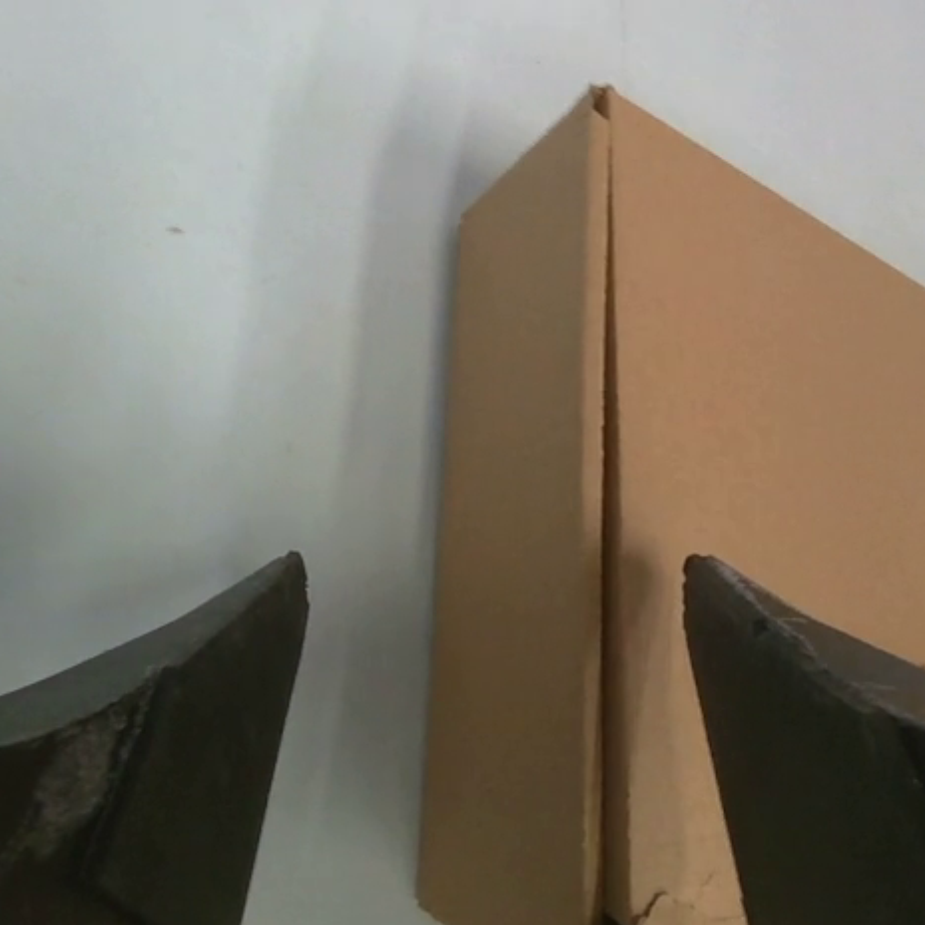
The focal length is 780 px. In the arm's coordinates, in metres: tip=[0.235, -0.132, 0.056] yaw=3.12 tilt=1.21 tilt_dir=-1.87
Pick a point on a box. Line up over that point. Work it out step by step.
Box: at (523, 599)
Going straight down, the gripper lands at: (357, 599)
Gap right in the image ≈ 0.019 m
Gap up in the image ≈ -0.003 m
Image right, in the arm's axes = (cos(yaw), sin(yaw)) = (cos(3.12), sin(3.12)) = (-1.000, 0.022)
Image up, in the arm's axes = (-sin(yaw), cos(yaw)) = (-0.022, -1.000)
Move = gap right × image right + gap up × image up = 0.019 × (-1.000, 0.022) + (-0.003) × (-0.022, -1.000) = (-0.019, 0.003) m
Target = tip + move = (0.235, -0.132) + (-0.019, 0.003) = (0.216, -0.129) m
Distance to move = √((-0.019)² + 0.003²) = 0.019 m
Already lined up (within 0.02 m)? 0.019 < 0.02, so yes
